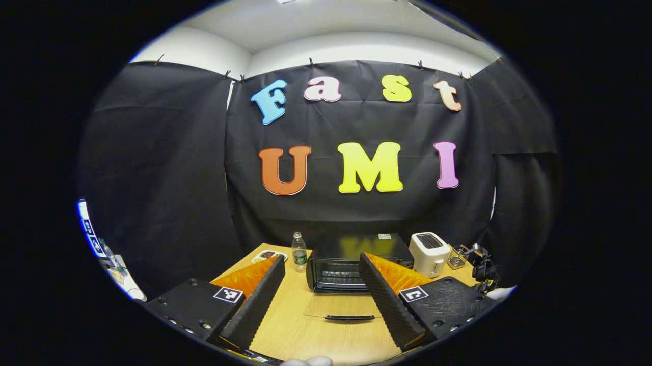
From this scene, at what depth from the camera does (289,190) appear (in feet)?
2.848

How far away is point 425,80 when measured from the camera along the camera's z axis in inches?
27.05

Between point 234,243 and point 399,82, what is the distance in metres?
1.594

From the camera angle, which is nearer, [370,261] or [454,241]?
[370,261]

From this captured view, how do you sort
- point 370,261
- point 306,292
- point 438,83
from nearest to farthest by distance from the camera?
point 370,261 < point 306,292 < point 438,83

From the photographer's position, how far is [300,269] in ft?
1.964

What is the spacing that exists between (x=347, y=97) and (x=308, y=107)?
0.787 feet

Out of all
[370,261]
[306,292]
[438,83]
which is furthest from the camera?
[438,83]

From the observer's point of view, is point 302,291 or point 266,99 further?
point 266,99

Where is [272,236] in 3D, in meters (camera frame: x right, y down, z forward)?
(-0.308, 0.341, 0.903)

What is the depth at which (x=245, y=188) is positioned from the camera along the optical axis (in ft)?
2.935

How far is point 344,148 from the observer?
82.5cm

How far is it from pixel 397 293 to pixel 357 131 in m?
0.863

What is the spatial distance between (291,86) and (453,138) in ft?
3.471

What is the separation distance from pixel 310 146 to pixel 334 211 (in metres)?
0.416

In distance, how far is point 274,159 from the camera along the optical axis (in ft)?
2.869

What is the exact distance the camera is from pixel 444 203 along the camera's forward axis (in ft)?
2.365

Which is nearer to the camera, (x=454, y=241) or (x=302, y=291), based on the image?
(x=302, y=291)

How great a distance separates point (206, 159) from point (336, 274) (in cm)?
91.4

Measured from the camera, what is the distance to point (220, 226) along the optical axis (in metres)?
0.803

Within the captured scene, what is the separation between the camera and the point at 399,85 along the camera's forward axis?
76.0 cm

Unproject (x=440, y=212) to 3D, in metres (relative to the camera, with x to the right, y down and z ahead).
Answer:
(0.648, 0.164, 0.729)

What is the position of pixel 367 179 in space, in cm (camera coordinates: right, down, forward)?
(22.1, -4.1, 80.8)
